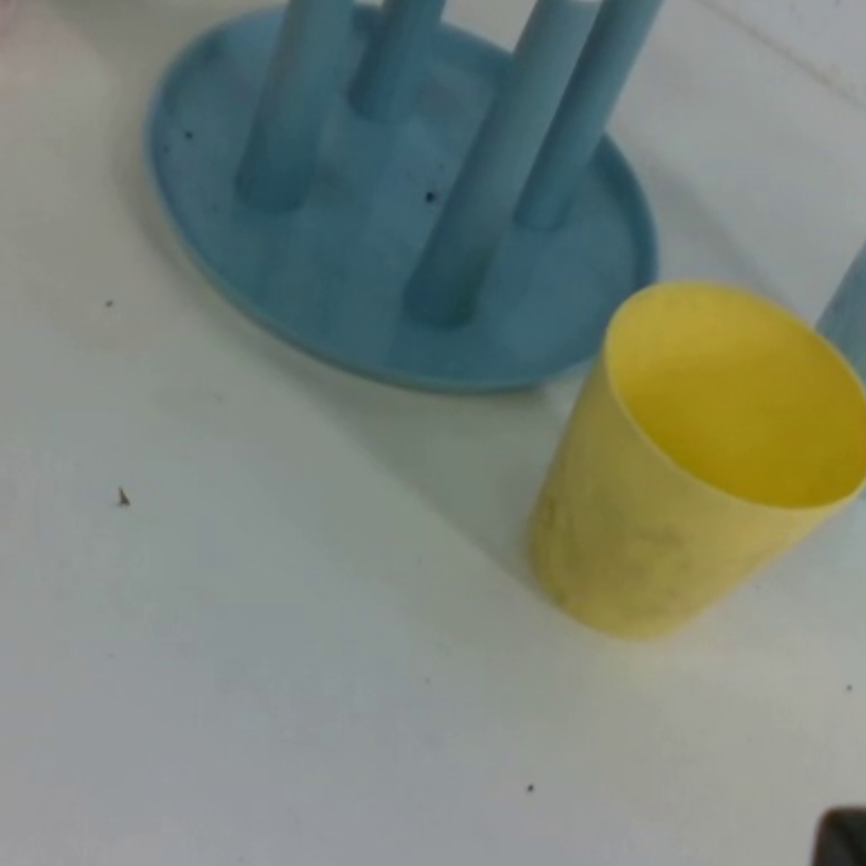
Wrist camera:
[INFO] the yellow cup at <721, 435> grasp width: 6.8 centimeters.
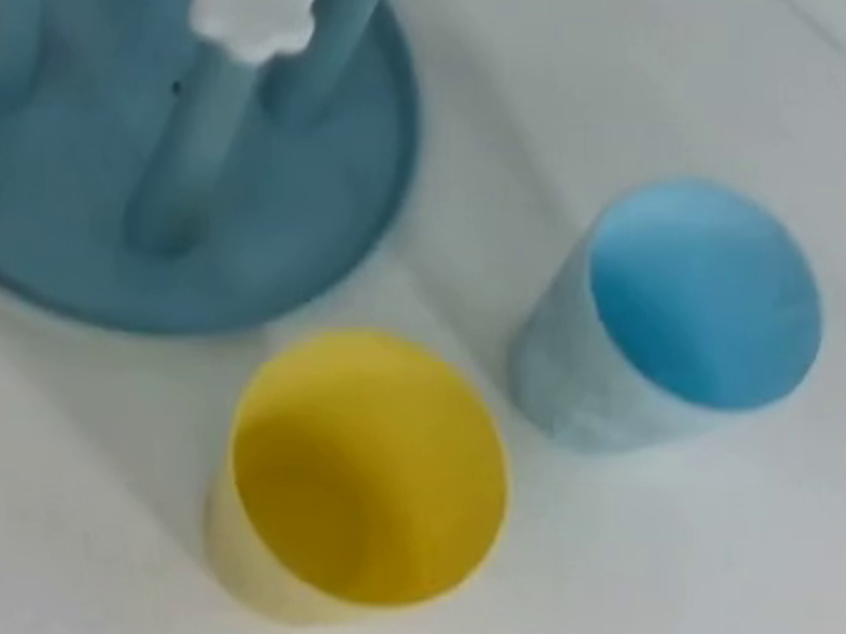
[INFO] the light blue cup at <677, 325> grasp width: 7.1 centimeters.
